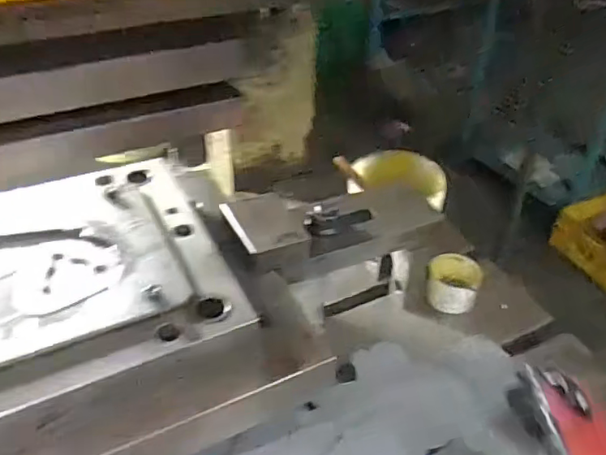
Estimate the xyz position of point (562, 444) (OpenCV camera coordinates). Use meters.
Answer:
(0.203, 0.170, 0.444)

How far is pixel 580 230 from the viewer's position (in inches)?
86.51

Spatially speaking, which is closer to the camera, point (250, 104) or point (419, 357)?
point (419, 357)

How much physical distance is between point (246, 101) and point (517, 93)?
1.899 m

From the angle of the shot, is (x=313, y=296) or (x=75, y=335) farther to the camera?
(x=313, y=296)

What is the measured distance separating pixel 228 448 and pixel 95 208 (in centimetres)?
27.1

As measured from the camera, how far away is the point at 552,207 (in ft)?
7.658

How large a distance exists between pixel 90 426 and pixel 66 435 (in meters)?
0.017

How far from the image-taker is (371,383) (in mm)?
632

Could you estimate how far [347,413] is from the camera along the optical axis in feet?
1.962

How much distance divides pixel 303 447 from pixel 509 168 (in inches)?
91.33

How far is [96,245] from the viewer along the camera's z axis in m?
0.557

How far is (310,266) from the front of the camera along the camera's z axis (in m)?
0.629

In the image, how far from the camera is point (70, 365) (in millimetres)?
457

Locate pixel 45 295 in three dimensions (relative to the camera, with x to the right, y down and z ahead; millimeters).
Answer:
(-220, 58, 506)

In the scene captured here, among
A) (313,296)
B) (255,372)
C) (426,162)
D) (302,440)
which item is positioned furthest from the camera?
(426,162)

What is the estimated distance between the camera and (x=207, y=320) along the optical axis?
0.489 metres

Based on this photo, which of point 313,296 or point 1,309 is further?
point 313,296

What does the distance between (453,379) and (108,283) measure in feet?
1.287

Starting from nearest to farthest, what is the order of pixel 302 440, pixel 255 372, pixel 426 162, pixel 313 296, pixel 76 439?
pixel 76 439
pixel 255 372
pixel 302 440
pixel 313 296
pixel 426 162

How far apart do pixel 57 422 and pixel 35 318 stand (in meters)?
0.090

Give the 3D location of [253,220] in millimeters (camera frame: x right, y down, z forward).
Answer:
(-52, -7, 620)

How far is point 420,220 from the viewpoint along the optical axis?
70.2 centimetres
